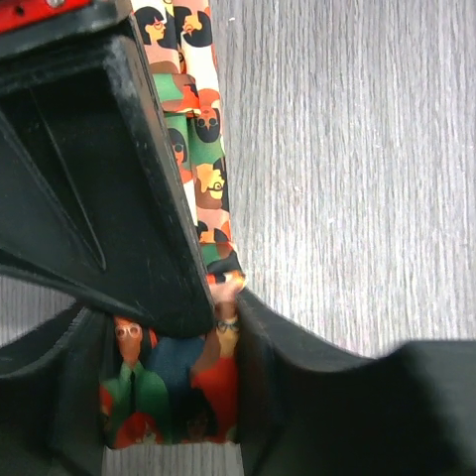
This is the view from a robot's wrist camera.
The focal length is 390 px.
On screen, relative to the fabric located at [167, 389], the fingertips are higher.
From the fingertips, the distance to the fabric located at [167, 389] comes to 1.9 in.
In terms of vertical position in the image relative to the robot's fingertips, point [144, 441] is further down.
